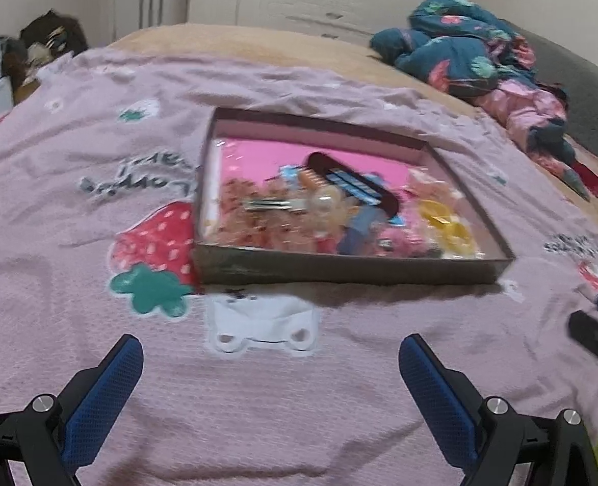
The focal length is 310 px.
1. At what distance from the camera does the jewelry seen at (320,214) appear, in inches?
9.8in
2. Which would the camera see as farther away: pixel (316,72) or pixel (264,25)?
pixel (264,25)
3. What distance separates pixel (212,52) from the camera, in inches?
29.9in
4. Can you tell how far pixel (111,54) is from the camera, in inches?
21.2in
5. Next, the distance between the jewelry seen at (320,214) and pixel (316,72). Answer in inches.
20.8in
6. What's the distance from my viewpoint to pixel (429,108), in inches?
26.7in
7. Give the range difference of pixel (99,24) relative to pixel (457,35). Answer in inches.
42.1in
